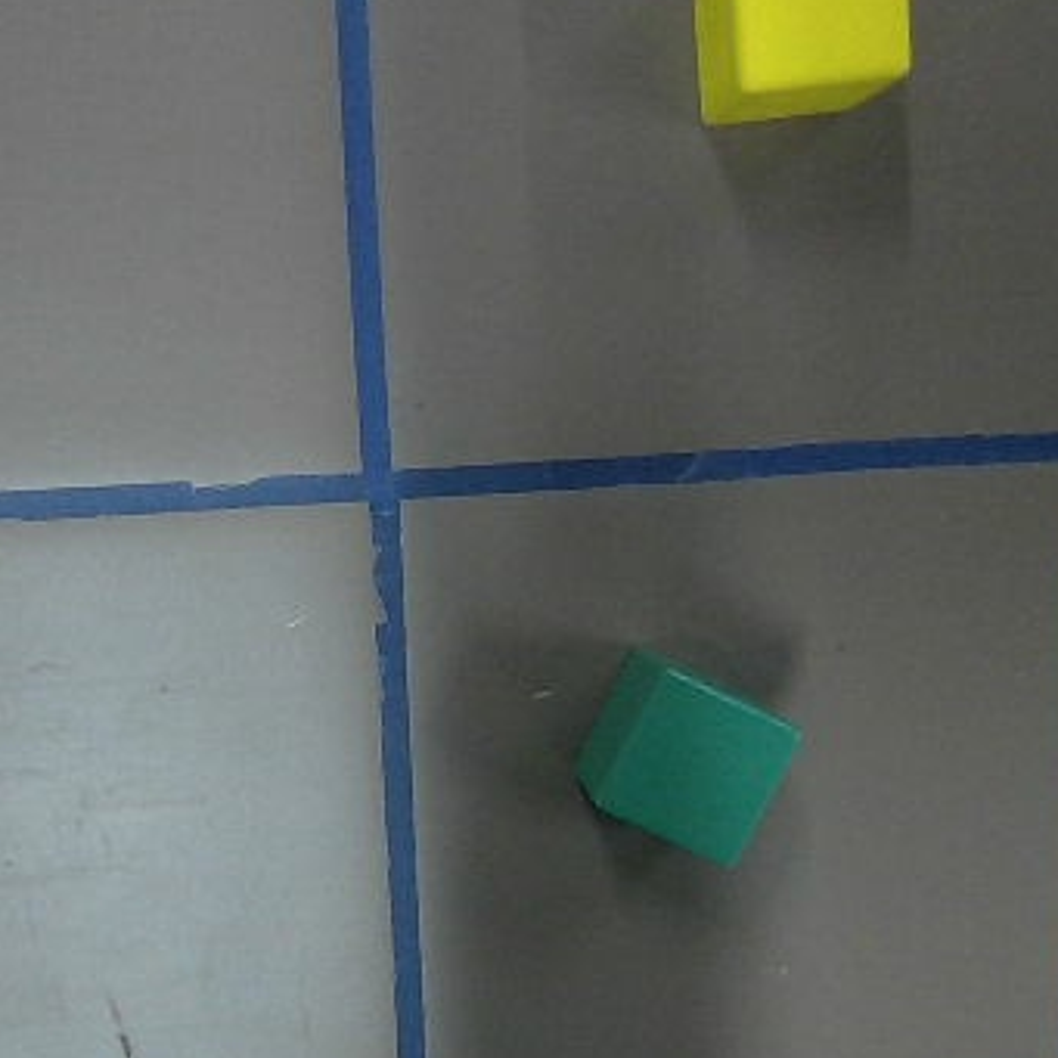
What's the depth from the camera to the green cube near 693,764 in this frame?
Estimated at 17.5 inches.
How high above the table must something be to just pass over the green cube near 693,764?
Its top is 2.1 inches up.
